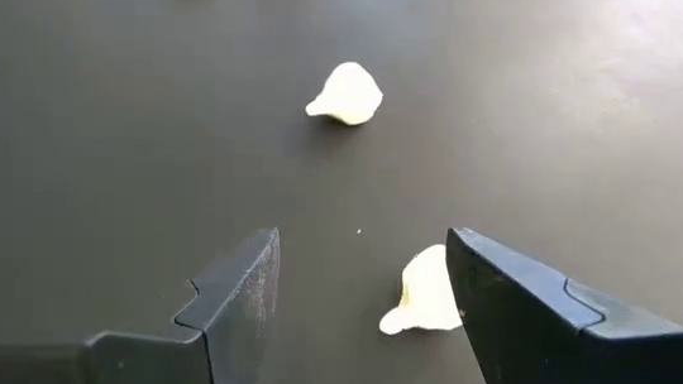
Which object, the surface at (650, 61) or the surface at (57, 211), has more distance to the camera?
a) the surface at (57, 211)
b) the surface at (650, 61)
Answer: b
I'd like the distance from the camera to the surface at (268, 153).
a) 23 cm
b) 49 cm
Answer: a
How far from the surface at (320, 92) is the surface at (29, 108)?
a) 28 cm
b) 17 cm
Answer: b
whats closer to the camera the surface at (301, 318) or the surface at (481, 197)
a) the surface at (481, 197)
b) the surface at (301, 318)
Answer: b
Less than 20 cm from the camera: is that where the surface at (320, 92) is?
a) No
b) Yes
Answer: a
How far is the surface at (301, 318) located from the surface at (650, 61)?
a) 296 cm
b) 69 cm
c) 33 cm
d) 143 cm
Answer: c
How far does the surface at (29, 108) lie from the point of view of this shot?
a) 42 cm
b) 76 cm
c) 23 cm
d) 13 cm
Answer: c
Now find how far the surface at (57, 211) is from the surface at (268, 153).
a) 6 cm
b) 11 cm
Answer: b
